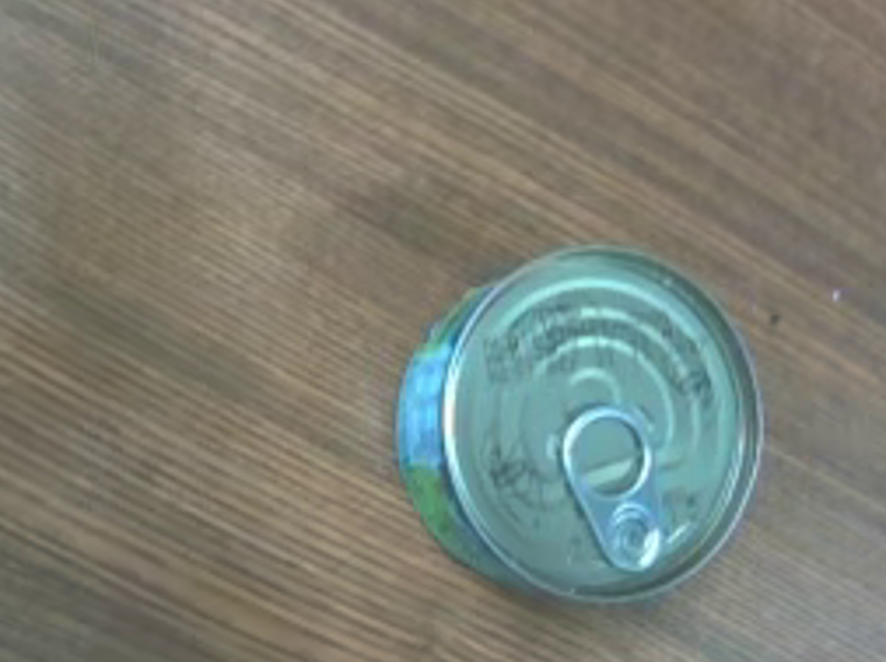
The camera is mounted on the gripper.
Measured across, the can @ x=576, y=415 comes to 8.0cm.
